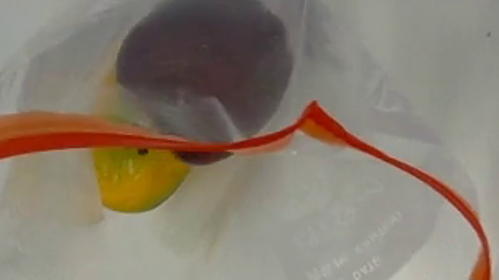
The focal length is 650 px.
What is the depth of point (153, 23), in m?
0.403
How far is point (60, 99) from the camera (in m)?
0.443
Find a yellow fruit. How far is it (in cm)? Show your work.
Position in the image: (139, 178)
Opposite edges: (97, 180), (183, 180)
Apparent span = 183 - 97 = 86 px
Actual span: about 5.0 cm
Distance = focal length * actual span / apparent span = 650 * 5.0 / 86 = 37.8 cm
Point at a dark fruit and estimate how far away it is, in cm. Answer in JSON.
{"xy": [205, 61], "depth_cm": 38.7}
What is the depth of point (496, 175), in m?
0.341
